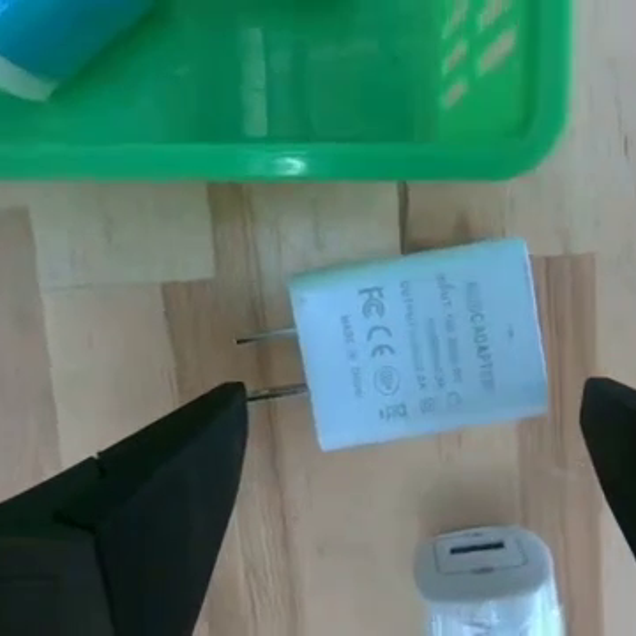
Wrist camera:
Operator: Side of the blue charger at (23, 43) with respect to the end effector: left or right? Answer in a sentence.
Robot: Relative to the gripper, the blue charger at (23, 43) is on the left.
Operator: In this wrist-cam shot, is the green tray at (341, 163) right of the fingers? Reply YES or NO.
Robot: NO
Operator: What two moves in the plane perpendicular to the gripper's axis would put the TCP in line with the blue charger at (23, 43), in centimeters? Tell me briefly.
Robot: Go 7.6 cm left and 6.6 cm up.
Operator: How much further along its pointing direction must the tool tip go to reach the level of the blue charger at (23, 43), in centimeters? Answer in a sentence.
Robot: Only counting the approach direction, the blue charger at (23, 43) is forward of the fingertip plane by 2.2 cm.
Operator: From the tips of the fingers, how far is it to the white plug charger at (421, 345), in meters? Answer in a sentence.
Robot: Measured from the fingertips, the white plug charger at (421, 345) is 0.013 m away.
